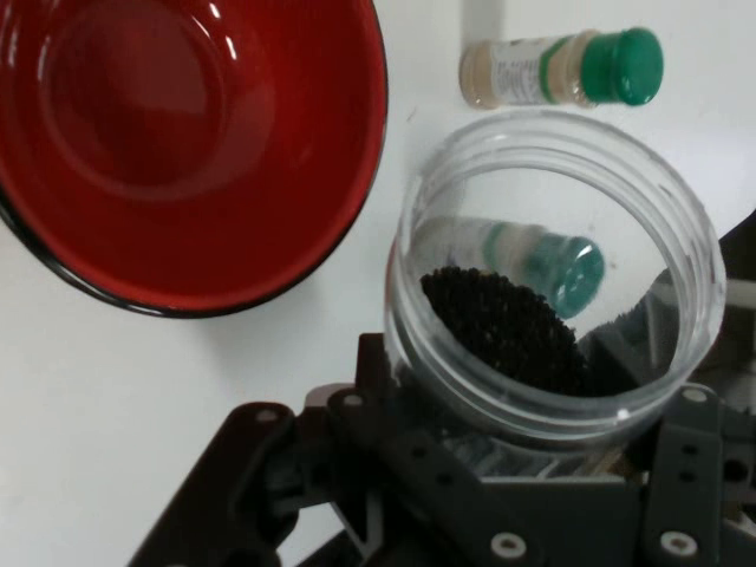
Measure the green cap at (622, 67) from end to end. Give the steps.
True span ≈ 3.9 cm
Endpoints: (581, 67), (663, 67)
Span in the image = 663 - 581 = 82 px
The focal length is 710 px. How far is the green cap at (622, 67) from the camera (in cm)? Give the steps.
Distance from the camera = focal length · true span / span in the image = 710 · 3.9 / 82 = 33.8 cm
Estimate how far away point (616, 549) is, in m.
0.100
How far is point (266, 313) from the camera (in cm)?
34.7
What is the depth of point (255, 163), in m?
0.306
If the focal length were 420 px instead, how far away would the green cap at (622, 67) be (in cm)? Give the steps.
Distance from the camera = focal length · true span / span in the image = 420 · 3.9 / 82 = 20.0 cm
